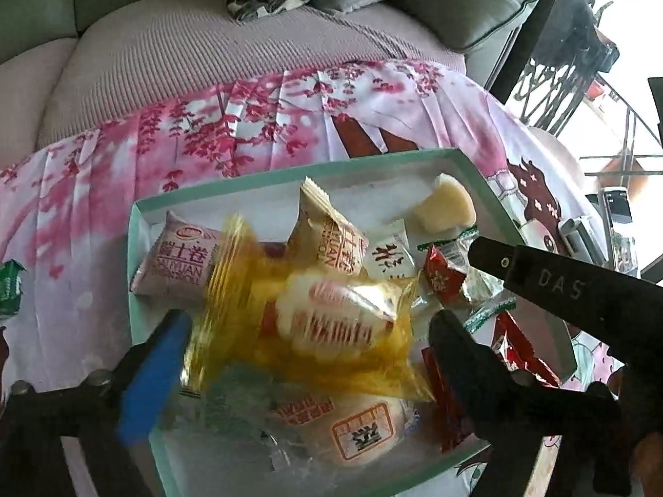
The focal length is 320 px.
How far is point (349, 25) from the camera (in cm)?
45.6
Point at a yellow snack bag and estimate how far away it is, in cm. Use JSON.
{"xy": [322, 236], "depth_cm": 17.2}
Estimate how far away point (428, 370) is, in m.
0.18
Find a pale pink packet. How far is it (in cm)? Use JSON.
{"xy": [177, 266], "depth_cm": 17.9}
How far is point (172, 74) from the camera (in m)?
0.36
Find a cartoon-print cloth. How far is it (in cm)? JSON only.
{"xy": [54, 213], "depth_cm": 22.8}
